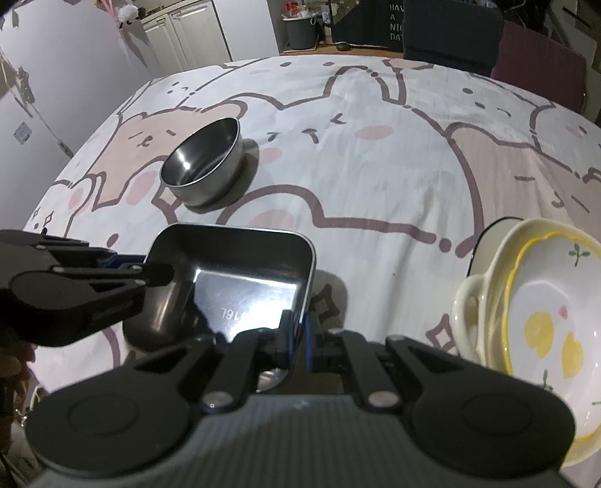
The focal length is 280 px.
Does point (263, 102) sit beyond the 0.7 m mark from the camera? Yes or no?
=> No.
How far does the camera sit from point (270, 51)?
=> 1.717 m.
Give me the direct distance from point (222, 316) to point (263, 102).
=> 0.339 m.
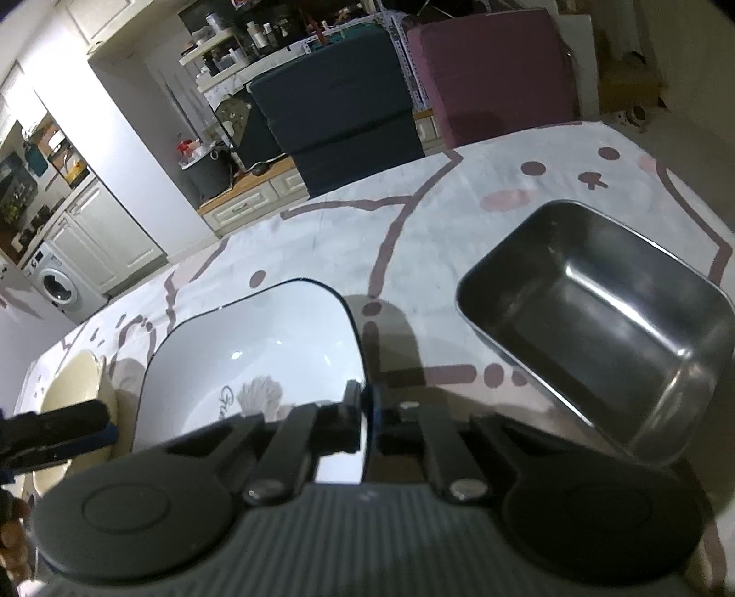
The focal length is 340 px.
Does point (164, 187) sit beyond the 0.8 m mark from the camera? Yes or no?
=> Yes.
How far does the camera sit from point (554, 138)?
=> 0.281 m.
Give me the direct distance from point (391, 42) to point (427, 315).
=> 0.772 m.
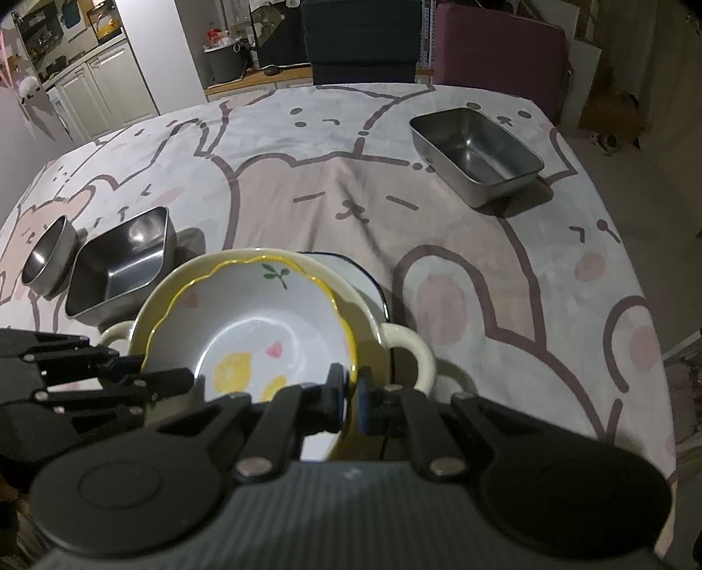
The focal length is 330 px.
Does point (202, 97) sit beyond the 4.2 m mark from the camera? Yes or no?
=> No.
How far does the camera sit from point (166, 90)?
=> 1.654 m.
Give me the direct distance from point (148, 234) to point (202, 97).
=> 2.114 m.
